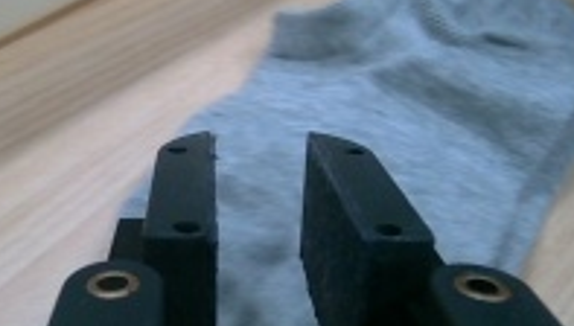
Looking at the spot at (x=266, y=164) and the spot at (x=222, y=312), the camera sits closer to the spot at (x=222, y=312).
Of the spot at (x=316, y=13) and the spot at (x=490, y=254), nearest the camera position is the spot at (x=490, y=254).
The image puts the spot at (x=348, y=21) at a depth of 18 cm.
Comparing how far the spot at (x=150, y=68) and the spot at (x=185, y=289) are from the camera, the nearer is the spot at (x=185, y=289).
